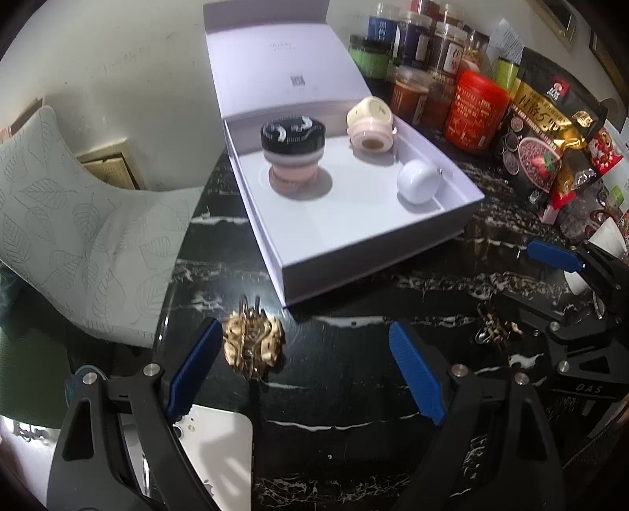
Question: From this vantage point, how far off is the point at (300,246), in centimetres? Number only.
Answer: 22.5

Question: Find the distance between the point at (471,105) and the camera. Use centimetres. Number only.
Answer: 29.0

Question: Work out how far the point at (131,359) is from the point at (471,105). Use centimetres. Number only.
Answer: 114.8

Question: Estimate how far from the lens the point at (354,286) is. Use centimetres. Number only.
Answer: 20.7

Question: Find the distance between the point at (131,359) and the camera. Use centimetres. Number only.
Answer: 61.8

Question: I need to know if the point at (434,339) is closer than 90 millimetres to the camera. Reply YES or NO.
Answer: NO

